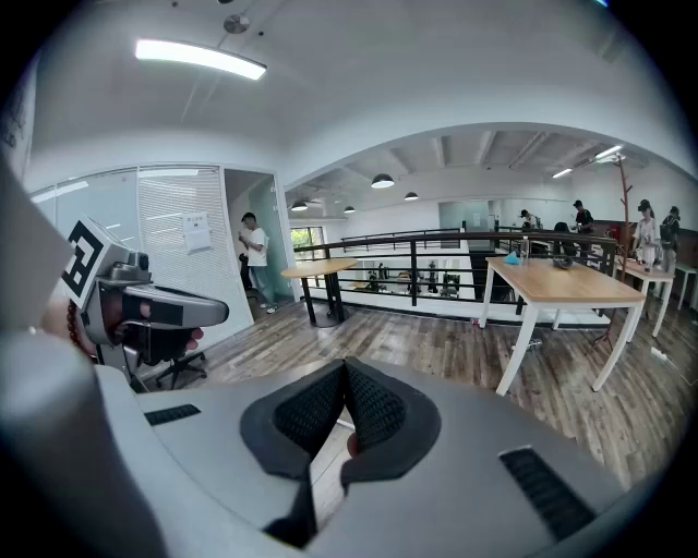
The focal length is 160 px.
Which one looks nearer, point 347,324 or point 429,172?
point 347,324

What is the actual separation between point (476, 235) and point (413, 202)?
6241 mm

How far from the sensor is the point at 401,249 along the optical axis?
21.543ft

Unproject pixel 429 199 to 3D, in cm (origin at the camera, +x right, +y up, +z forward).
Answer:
(355.5, 331.9, 629.5)

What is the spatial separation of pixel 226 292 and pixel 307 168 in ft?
7.287

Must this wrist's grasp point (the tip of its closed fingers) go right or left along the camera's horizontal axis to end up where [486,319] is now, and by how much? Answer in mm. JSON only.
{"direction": "right", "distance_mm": 1570}

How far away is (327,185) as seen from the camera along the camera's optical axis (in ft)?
20.389

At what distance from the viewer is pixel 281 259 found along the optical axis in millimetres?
2897

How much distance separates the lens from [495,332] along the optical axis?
1312 millimetres

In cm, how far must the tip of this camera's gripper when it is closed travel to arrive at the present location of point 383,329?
182.4

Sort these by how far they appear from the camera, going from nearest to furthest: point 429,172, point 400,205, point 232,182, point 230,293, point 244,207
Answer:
point 230,293 → point 232,182 → point 244,207 → point 429,172 → point 400,205

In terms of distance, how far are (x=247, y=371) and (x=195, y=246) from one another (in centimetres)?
158.5

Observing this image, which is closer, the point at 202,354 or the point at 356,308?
the point at 202,354

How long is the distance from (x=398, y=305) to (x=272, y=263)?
2.416 meters

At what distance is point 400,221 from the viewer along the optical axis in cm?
720.3

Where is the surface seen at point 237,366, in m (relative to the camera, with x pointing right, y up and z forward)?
(-1.109, -0.913, 1.372)

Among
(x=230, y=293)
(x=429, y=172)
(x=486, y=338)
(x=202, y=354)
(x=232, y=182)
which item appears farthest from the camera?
(x=429, y=172)

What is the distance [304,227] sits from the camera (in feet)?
23.957

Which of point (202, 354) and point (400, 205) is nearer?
point (202, 354)

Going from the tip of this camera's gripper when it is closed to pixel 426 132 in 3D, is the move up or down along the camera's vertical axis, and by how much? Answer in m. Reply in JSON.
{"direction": "up", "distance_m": 1.631}

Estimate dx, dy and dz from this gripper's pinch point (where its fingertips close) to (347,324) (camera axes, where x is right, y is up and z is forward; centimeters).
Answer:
(1.7, -54.1, 191.2)

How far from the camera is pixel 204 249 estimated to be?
1694 mm

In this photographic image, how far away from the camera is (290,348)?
65.37 inches

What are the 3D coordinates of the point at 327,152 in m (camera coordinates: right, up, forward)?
(-0.273, 1.816, 2.052)

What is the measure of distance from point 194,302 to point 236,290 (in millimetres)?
2437

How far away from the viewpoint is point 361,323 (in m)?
2.007

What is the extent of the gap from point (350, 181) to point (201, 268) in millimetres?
6212
